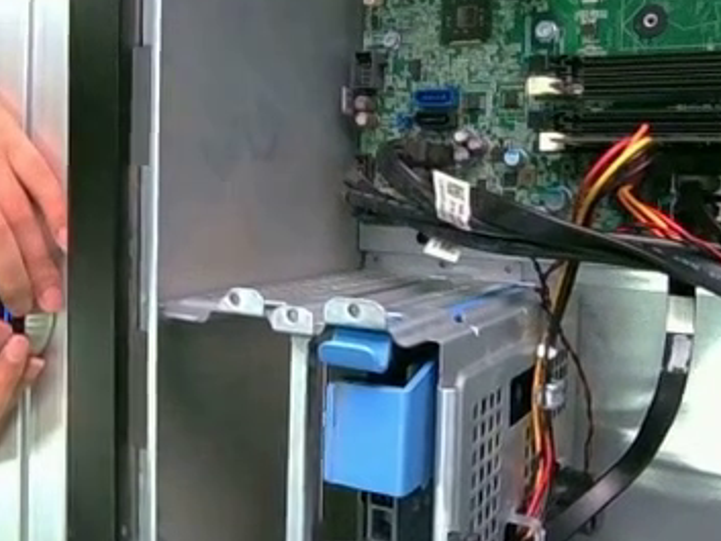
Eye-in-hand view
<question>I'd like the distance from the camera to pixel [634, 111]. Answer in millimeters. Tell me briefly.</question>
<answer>The camera sees pixel [634, 111] at a depth of 292 millimeters.</answer>
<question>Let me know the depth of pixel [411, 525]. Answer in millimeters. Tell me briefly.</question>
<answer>Measured from the camera, pixel [411, 525] is 209 millimeters away.</answer>
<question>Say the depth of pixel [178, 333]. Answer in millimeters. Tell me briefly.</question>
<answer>From the lens, pixel [178, 333] is about 262 millimeters away.</answer>
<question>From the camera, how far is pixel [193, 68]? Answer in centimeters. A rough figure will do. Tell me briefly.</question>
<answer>Seen from the camera, pixel [193, 68] lies at a depth of 26 centimeters.</answer>
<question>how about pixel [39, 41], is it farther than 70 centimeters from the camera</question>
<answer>No</answer>
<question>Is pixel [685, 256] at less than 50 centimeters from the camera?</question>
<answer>Yes</answer>
